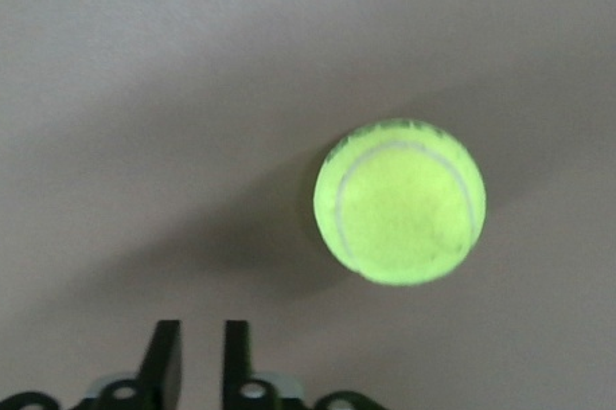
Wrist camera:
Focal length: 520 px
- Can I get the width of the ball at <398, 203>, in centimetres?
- 6.3 centimetres.
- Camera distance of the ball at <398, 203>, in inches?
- 7.2 inches.
